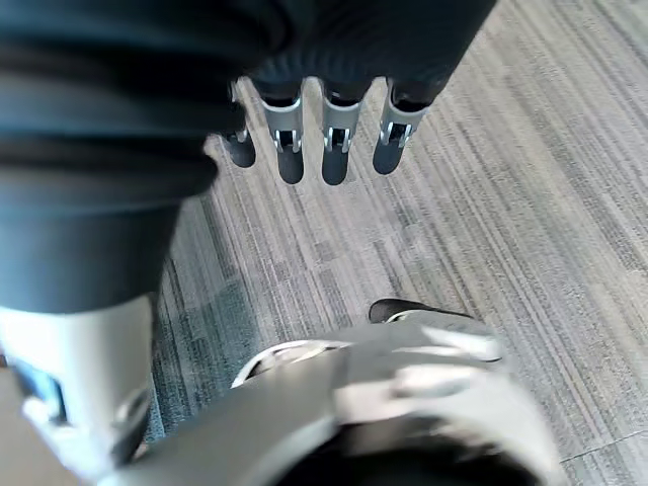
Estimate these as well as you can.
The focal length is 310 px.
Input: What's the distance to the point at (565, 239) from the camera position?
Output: 51.0 cm.
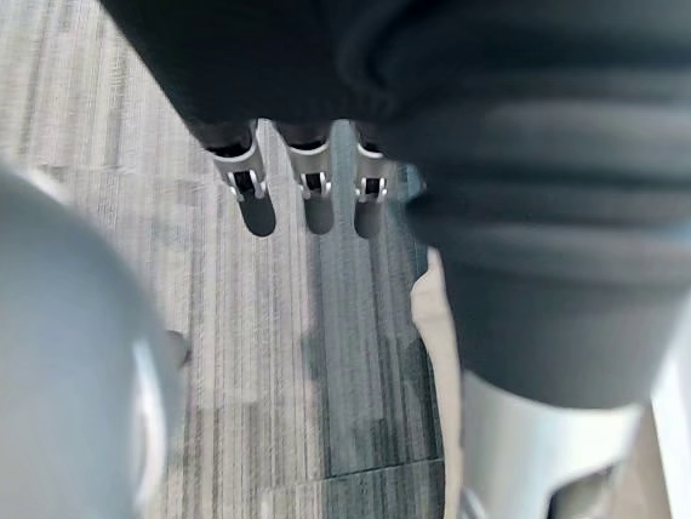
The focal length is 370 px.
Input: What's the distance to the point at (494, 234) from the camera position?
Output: 6.1 cm.
